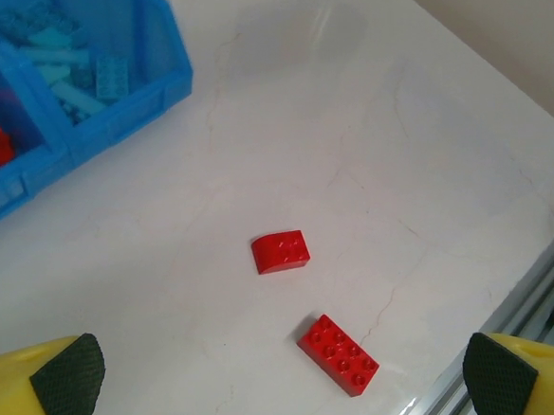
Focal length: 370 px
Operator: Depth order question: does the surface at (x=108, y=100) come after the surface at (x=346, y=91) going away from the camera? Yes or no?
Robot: no
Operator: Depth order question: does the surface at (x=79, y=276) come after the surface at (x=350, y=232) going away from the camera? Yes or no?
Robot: no
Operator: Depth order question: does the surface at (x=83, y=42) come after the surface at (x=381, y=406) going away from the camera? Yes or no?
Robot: yes
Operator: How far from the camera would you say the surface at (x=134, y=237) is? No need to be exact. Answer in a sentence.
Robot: That's 337 millimeters.
